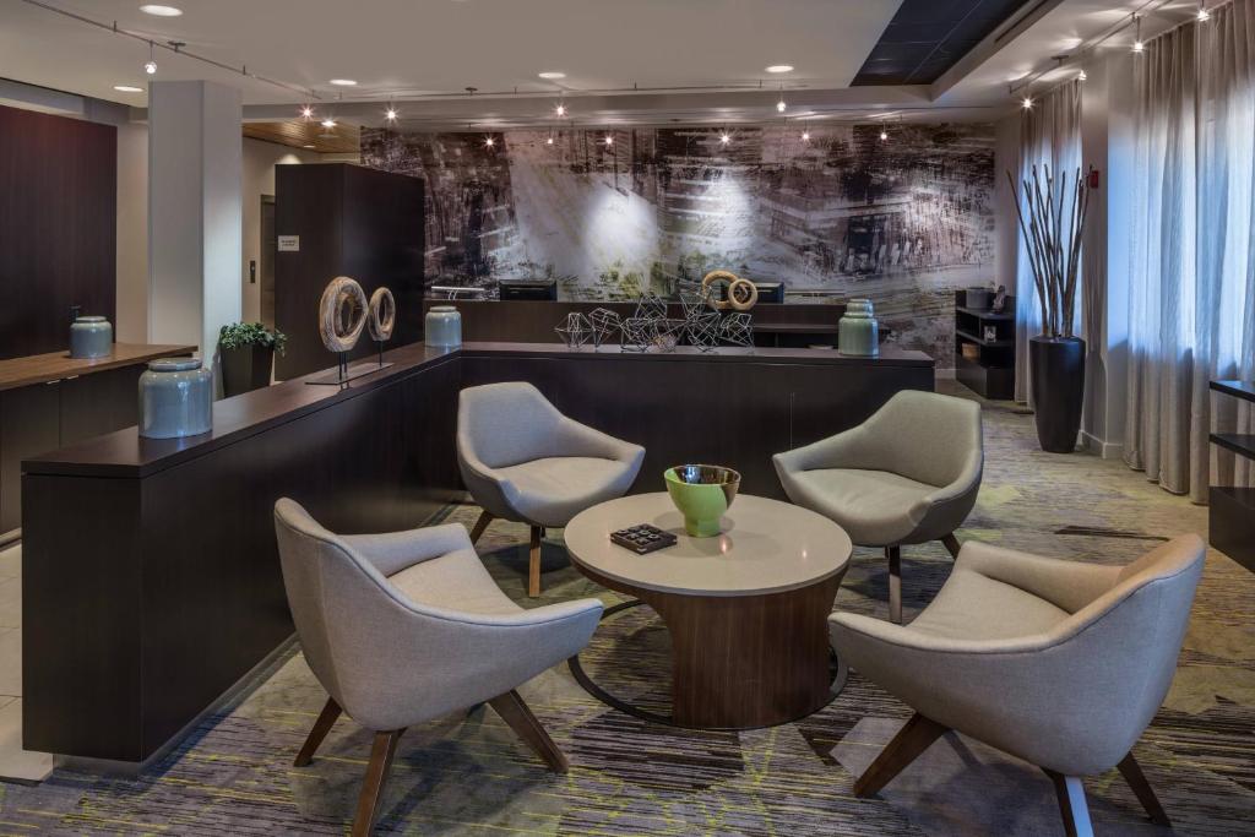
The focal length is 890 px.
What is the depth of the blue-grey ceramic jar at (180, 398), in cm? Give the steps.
Edges: (175, 357), (175, 439)
True size ≈ 22.9 cm
Apparent size = 439 - 357 = 82 px
Distance = focal length · true size / apparent size = 890 · 22.9 / 82 = 248.5 cm
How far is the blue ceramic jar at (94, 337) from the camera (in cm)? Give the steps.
Edges: (69, 337), (113, 337)
True size ≈ 25.3 cm
Apparent size = 113 - 69 = 44 px
Distance = focal length · true size / apparent size = 890 · 25.3 / 44 = 511.8 cm
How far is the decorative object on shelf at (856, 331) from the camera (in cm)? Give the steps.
Edges: (858, 298), (858, 356)
True size ≈ 30.0 cm
Apparent size = 356 - 298 = 58 px
Distance = focal length · true size / apparent size = 890 · 30.0 / 58 = 460.3 cm
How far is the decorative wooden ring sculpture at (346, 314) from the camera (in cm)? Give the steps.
Edges: (347, 276), (336, 353)
True size ≈ 30.5 cm
Apparent size = √((347 - 336)² + (353 - 276)²) = 78 px
Distance = focal length · true size / apparent size = 890 · 30.5 / 78 = 348.0 cm
